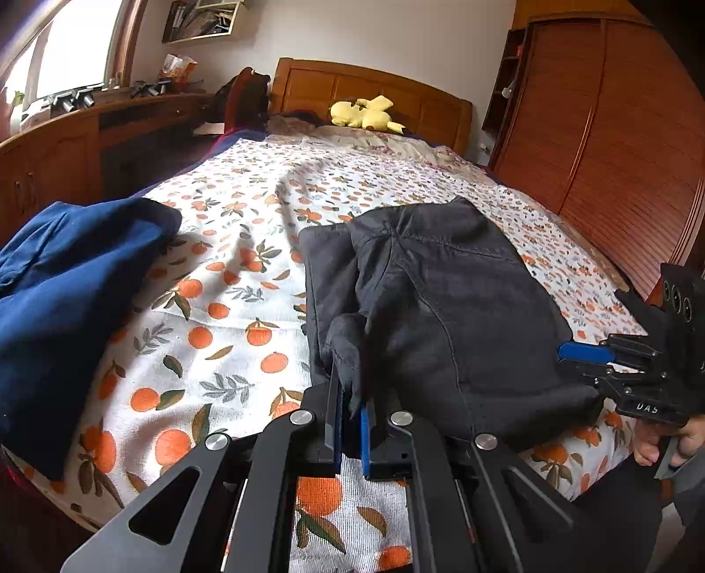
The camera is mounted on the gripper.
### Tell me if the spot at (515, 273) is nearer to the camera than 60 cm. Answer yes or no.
yes

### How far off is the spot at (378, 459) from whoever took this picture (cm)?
around 6.5 cm

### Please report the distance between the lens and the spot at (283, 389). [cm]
around 17.1 cm

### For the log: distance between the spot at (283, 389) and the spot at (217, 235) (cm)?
around 26.3 cm

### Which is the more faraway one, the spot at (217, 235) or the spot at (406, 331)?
the spot at (217, 235)

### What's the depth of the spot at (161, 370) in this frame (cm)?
around 15.3 cm

